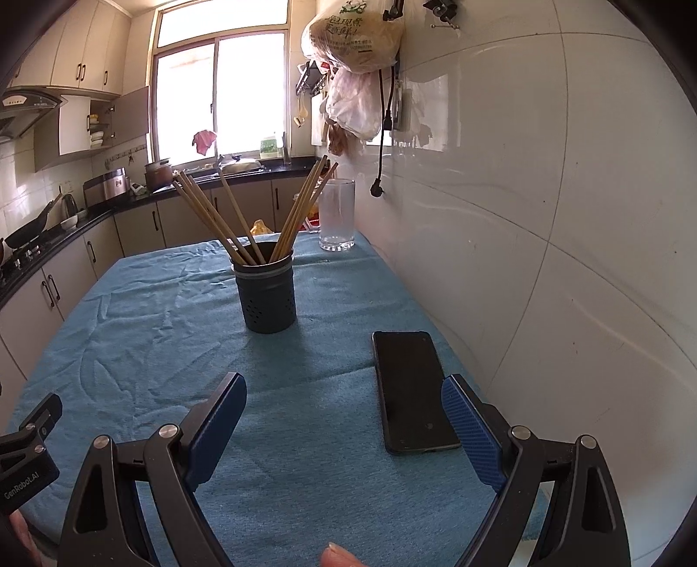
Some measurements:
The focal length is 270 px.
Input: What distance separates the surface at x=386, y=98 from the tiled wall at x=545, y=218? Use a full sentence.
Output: From the surface at x=386, y=98 to the tiled wall at x=545, y=218 it is 22.6 inches.
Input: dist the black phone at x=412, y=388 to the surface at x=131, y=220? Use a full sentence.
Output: The vector from the black phone at x=412, y=388 to the surface at x=131, y=220 has a length of 71.7 inches.
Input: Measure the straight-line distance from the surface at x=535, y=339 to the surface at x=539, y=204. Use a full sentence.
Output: The actual distance between the surface at x=535, y=339 and the surface at x=539, y=204 is close to 7.2 inches.
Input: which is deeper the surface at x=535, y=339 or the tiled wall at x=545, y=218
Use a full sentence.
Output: In this photo, of the surface at x=535, y=339 and the tiled wall at x=545, y=218, the more distant one is the surface at x=535, y=339.
